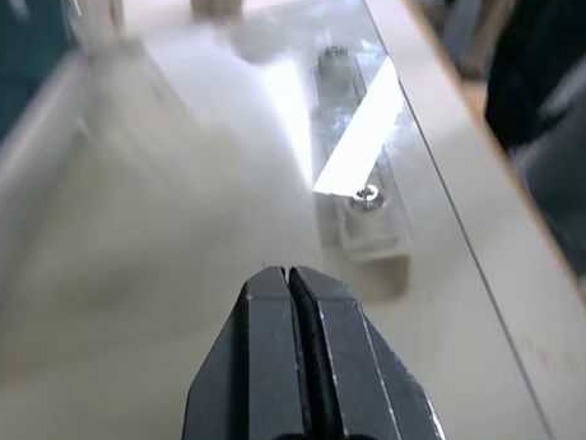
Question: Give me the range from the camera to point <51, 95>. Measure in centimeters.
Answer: 27.5 centimeters

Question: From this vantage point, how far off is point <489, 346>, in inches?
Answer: 7.8 inches

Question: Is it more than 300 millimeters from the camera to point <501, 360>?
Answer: No

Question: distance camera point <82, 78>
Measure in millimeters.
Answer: 296 millimeters

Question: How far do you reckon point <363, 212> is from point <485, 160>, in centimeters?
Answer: 9.5 centimeters

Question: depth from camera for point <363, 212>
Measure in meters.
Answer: 0.238 meters

